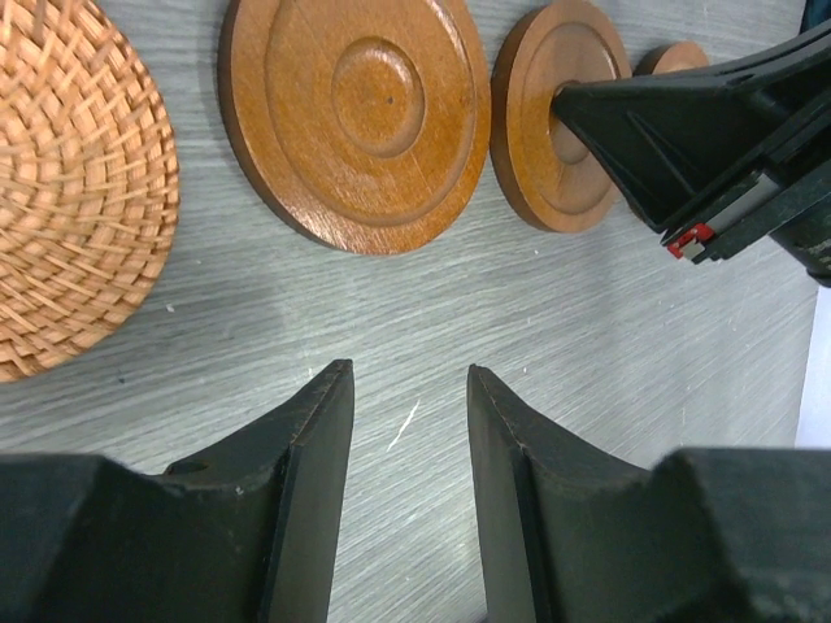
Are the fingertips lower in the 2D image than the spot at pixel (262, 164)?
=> yes
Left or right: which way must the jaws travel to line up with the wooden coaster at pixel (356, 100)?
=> left
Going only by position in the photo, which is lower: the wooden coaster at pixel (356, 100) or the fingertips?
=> the fingertips
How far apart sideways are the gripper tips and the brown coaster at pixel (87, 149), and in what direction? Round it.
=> 0.08 m left
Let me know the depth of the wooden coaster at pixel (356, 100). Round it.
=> 0.18 m
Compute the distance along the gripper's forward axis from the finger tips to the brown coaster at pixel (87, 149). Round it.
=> 0.03 m
